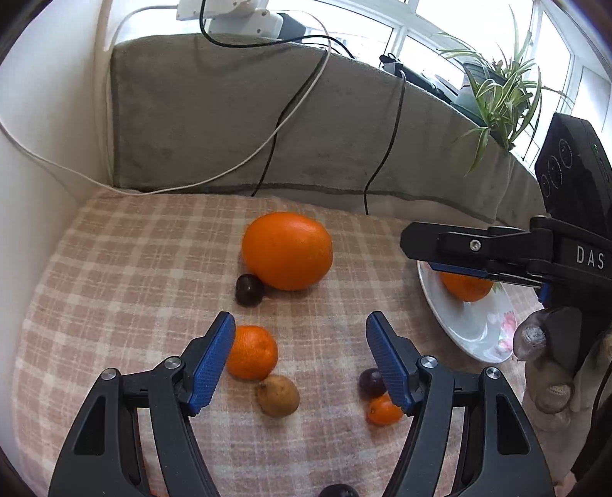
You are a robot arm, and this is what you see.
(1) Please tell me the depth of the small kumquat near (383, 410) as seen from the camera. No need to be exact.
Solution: 13cm
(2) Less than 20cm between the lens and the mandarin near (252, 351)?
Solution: yes
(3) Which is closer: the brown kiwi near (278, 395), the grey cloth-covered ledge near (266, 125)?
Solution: the brown kiwi
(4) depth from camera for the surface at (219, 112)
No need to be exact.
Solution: 22cm
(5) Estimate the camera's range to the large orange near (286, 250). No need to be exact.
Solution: 17cm
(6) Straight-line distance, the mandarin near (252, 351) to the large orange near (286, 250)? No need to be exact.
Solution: 8cm
